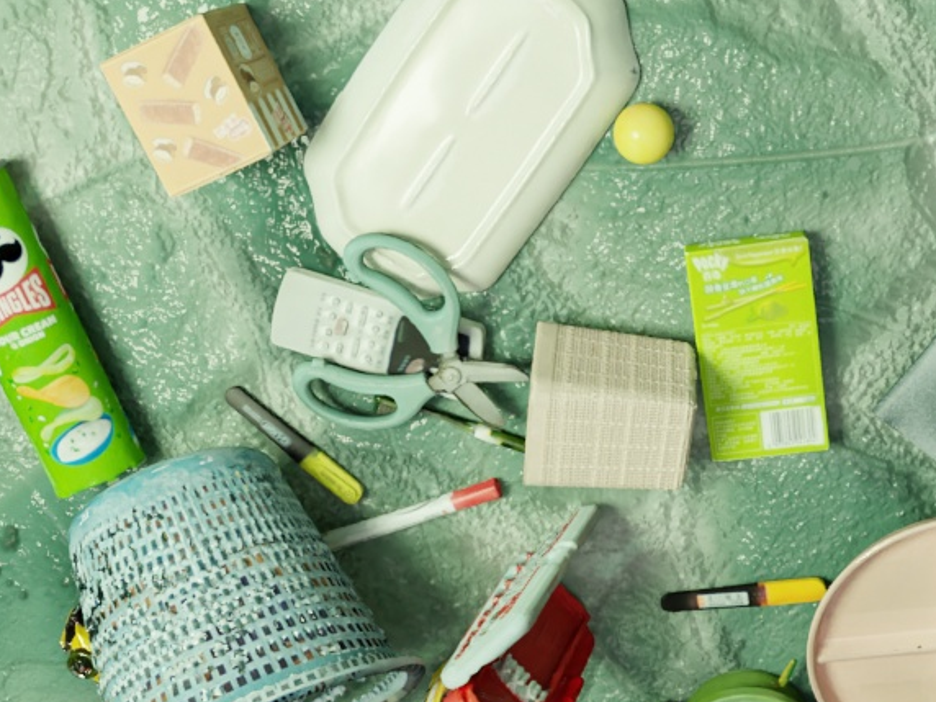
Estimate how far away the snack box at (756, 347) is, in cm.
104.8
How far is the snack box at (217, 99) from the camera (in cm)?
97.9
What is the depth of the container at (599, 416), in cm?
103.0
